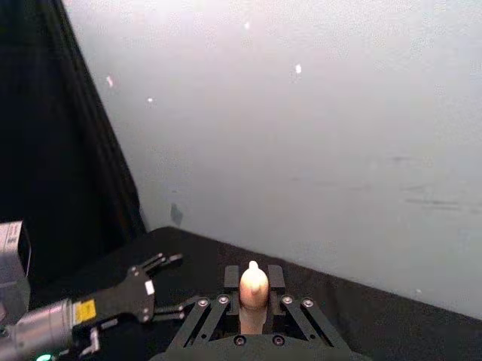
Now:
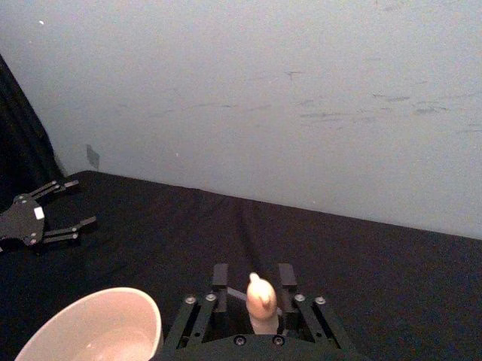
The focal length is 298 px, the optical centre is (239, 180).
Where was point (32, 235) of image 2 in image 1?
[145, 311]
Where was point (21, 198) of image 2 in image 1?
[134, 269]
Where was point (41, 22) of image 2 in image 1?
[150, 100]
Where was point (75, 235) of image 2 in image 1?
[182, 315]
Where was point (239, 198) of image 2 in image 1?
[329, 275]
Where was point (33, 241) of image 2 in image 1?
[146, 318]
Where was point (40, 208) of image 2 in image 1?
[150, 282]
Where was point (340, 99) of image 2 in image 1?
[456, 188]
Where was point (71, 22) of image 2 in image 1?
[177, 101]
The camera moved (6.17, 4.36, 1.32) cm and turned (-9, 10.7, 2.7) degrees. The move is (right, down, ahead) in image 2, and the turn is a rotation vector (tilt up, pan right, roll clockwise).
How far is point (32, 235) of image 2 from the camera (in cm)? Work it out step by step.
Same point in image 1: (145, 311)
Lens distortion: small
Without the rotation = (145, 311) rotated by (9, -10.7, -2.7) degrees = (92, 271)
Disparity in x = 92 − 32 = 60 px
Pixels from centre = 92 − 239 = -147 px
Depth = (focal length × move right − pixels from centre × move ahead) ÷ disparity = (298 × 6.17 − (-147) × 1.32) ÷ 60 = (1838.66 − (-194.04)) ÷ 60 = 2032.7 ÷ 60 = 33.9 cm
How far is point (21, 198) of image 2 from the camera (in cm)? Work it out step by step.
Same point in image 1: (134, 269)
Lens distortion: small
Without the rotation = (134, 269) rotated by (9, -10.7, -2.7) degrees = (75, 232)
Disparity in x = 75 − 21 = 54 px
Pixels from centre = 75 − 239 = -164 px
Depth = (focal length × move right − pixels from centre × move ahead) ÷ disparity = (298 × 6.17 − (-164) × 1.32) ÷ 54 = (1838.66 − (-216.48)) ÷ 54 = 2055.14 ÷ 54 = 38.1 cm
